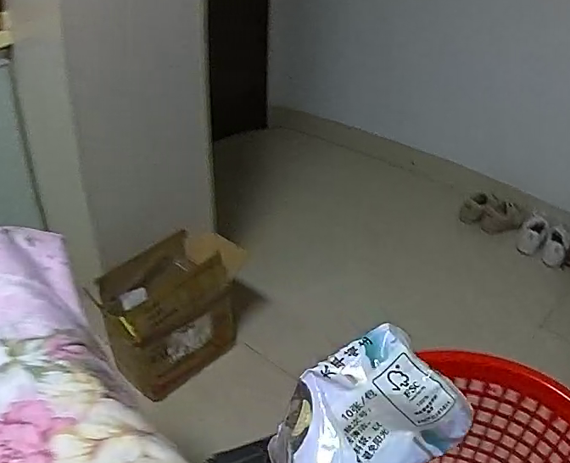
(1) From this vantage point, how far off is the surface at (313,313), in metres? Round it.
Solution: In camera coordinates, the surface at (313,313) has a depth of 1.3 meters.
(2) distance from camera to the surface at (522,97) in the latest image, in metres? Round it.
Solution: The camera sees the surface at (522,97) in the latest image at a depth of 1.7 meters.
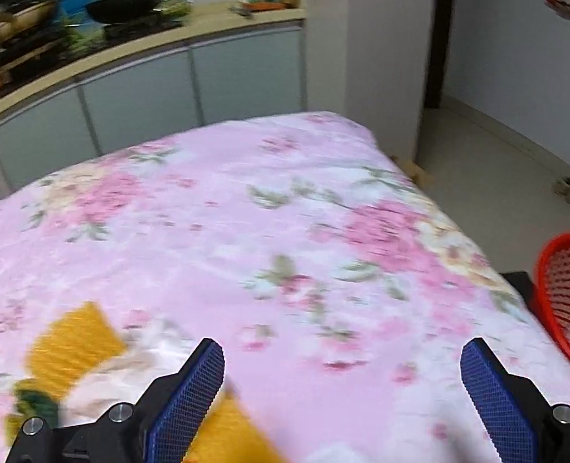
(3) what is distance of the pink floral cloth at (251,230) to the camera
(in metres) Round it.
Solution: The scene depth at the pink floral cloth at (251,230) is 0.3 meters.
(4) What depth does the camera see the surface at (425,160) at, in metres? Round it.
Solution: The surface at (425,160) is at a depth of 1.6 meters.
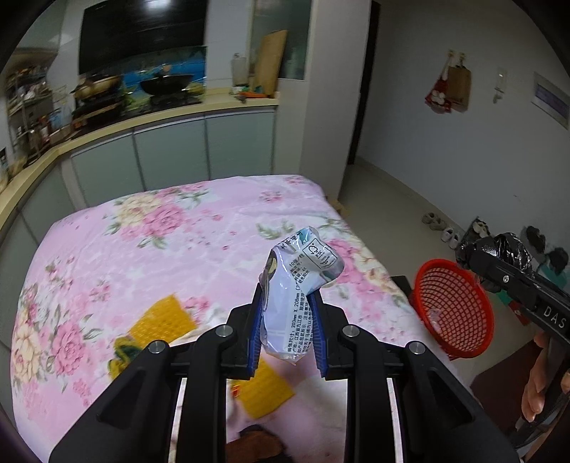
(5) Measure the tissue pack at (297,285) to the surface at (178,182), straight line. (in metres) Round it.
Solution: The vector from the tissue pack at (297,285) to the surface at (178,182) has a length of 1.1 meters.
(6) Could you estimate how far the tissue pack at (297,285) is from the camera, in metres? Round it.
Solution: Seen from the camera, the tissue pack at (297,285) lies at a depth of 0.1 meters.
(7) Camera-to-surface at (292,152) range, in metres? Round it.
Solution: The distance from the camera to the surface at (292,152) is 1.0 meters.
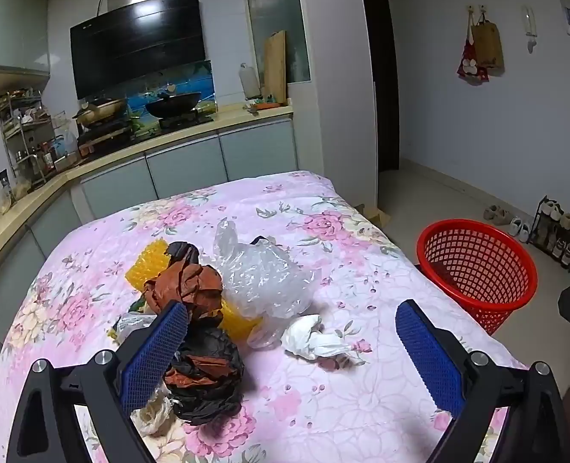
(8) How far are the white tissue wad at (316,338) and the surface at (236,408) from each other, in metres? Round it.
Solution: A straight line from the white tissue wad at (316,338) to the surface at (236,408) would be 0.1 meters long.
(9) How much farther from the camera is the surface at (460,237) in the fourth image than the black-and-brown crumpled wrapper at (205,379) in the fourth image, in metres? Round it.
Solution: The camera's distance to the surface at (460,237) in the fourth image is greater than its distance to the black-and-brown crumpled wrapper at (205,379) in the fourth image by 0.2 meters.
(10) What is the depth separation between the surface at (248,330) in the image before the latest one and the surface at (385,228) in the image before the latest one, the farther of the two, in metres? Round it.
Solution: The surface at (385,228) in the image before the latest one is more remote from the camera than the surface at (248,330) in the image before the latest one by 1.4 meters.
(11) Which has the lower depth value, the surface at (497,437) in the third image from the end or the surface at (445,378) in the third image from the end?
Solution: From the camera's viewpoint, the closer of the surface at (497,437) in the third image from the end and the surface at (445,378) in the third image from the end is the surface at (497,437) in the third image from the end.
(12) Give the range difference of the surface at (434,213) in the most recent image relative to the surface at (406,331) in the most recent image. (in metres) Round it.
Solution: The depth of the surface at (434,213) in the most recent image exceeds that of the surface at (406,331) in the most recent image by 1.5 meters.
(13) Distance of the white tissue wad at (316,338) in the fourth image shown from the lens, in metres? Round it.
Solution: The white tissue wad at (316,338) in the fourth image shown is at a depth of 0.2 meters.
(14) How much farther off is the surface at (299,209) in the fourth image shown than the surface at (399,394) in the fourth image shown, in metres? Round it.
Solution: The depth of the surface at (299,209) in the fourth image shown minus the depth of the surface at (399,394) in the fourth image shown comes out to 0.3 meters.
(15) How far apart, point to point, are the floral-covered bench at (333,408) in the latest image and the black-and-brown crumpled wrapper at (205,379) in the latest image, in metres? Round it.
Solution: The Euclidean distance from the floral-covered bench at (333,408) in the latest image to the black-and-brown crumpled wrapper at (205,379) in the latest image measures 0.1 meters.
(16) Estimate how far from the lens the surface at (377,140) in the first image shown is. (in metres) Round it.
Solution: The image puts the surface at (377,140) in the first image shown at a depth of 2.2 meters.
